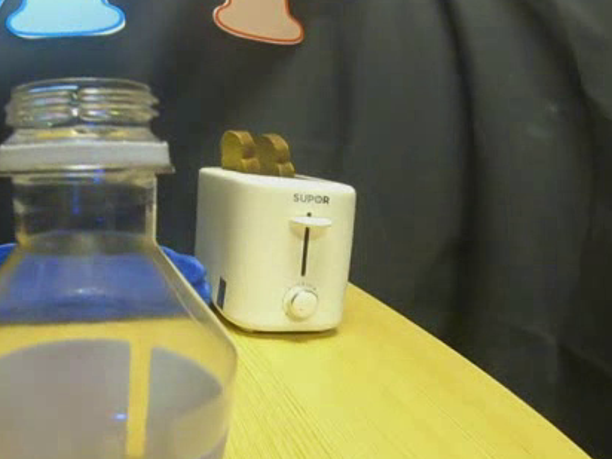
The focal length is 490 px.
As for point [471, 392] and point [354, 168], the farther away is point [354, 168].
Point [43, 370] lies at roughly 6.3 centimeters from the camera.
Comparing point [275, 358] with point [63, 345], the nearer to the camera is point [63, 345].
